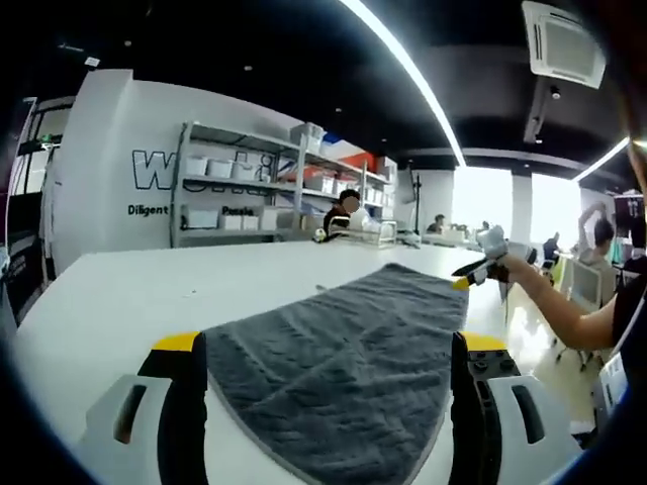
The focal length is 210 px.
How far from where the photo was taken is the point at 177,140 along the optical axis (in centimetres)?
192.8

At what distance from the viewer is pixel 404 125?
372.7 centimetres

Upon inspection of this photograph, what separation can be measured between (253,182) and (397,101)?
2.671 meters

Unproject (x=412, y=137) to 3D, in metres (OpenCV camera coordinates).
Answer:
(1.992, -2.411, 4.298)

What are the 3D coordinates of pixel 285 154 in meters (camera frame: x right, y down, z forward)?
(-0.641, -1.336, 3.050)

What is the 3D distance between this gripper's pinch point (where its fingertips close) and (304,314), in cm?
27.5

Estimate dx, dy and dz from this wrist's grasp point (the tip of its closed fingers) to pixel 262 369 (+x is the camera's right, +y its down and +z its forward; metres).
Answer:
(-0.076, 0.105, 0.094)

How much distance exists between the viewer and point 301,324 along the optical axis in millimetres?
343

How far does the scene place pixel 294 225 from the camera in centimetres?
274.5

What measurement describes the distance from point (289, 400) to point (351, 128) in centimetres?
456.9

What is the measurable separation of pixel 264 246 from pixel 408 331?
3.125ft

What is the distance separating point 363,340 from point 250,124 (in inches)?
129.07

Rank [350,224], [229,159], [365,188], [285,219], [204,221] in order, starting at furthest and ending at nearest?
[365,188] > [285,219] > [229,159] > [204,221] > [350,224]

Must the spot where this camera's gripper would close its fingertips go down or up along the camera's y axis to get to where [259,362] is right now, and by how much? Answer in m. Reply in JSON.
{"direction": "down", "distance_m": 0.103}

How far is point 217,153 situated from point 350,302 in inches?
108.98

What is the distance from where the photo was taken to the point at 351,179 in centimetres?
452.0

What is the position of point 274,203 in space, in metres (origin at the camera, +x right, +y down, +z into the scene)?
(-0.805, -0.574, 3.156)

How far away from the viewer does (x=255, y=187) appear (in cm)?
290.8

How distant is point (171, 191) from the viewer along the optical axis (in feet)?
6.580

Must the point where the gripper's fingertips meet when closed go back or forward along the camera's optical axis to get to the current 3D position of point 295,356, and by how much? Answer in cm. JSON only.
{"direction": "forward", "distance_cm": 13.2}

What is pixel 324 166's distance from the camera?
3.754m

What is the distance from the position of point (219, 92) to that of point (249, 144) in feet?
3.267

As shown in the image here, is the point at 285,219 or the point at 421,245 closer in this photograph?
the point at 421,245

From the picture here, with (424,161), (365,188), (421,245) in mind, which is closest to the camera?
(421,245)

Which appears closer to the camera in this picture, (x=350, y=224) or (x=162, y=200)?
(x=350, y=224)

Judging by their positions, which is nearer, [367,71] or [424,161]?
[367,71]

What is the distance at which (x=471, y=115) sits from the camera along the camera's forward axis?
2798 millimetres
